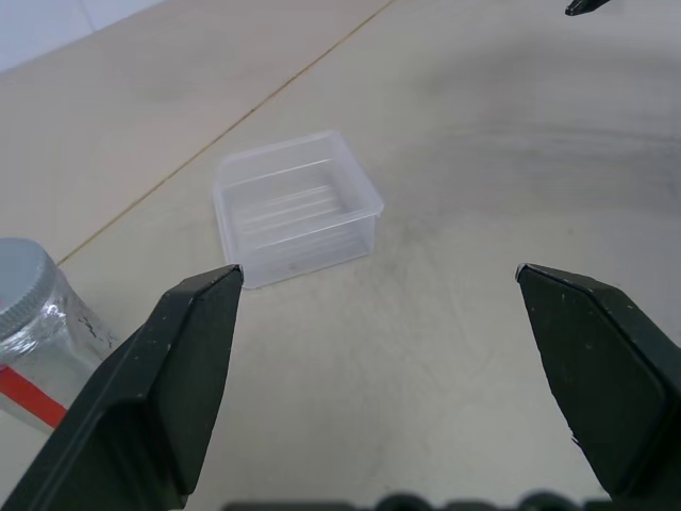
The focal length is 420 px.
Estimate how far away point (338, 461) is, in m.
0.187
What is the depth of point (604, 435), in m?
0.071
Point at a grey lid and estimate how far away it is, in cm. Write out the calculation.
Pixel: (27, 266)
Edges: (28, 240), (28, 322)
Size in the image = 322 - 240 = 82 px
True size ~ 2.9 cm
Distance from the camera = focal length * true size / size in the image = 420 * 2.9 / 82 = 14.9 cm
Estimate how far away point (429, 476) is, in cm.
18.0
